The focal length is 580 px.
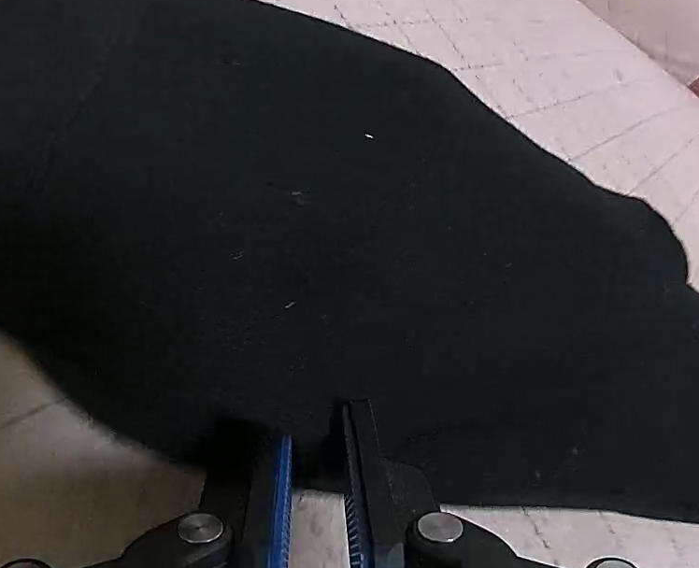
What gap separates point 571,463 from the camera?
6.64 inches

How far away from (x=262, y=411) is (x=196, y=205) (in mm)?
47

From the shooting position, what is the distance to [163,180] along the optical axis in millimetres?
119

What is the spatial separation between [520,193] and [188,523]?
0.514ft

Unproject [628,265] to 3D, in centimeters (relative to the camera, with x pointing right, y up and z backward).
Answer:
(11.2, 0.7, -21.2)

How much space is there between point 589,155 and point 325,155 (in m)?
0.216

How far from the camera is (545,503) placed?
0.164m

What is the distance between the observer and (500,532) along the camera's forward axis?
15.6 cm

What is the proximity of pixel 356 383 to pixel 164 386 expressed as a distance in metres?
0.046

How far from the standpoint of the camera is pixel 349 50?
0.562 ft

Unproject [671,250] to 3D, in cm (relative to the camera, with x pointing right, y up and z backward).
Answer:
(15.4, 1.6, -24.4)

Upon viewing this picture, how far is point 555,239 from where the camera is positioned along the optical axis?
0.193 meters

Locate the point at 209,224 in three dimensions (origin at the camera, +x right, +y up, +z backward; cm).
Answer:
(-3.0, 1.3, -12.3)

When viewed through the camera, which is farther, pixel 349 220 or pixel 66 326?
pixel 349 220

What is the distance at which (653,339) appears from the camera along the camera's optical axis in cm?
20.8

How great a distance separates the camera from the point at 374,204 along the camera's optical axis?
159 millimetres

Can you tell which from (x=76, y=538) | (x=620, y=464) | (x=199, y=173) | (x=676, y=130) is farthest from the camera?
(x=676, y=130)

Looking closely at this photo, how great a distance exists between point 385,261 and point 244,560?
95 millimetres

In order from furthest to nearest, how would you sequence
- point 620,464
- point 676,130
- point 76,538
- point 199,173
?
point 676,130 > point 620,464 > point 199,173 > point 76,538

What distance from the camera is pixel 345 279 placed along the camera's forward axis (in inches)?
5.68

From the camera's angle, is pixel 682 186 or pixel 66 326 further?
pixel 682 186

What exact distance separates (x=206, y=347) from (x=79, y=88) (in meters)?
0.065

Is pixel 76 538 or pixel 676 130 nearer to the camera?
pixel 76 538
